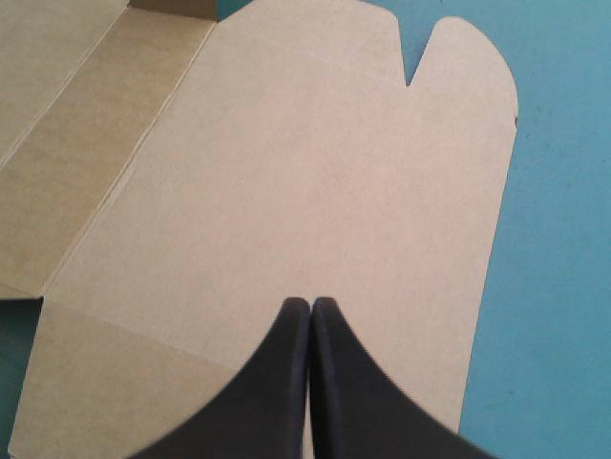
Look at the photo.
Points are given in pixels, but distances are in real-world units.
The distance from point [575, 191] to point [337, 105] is 20.5 centimetres.
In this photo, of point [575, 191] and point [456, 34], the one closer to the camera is point [575, 191].
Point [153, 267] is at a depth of 33.2 centimetres.
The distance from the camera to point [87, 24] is 43.3 centimetres.
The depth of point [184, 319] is 31.6 centimetres.
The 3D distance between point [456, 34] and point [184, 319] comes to 35.6 centimetres.
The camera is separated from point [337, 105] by 41.0 centimetres.
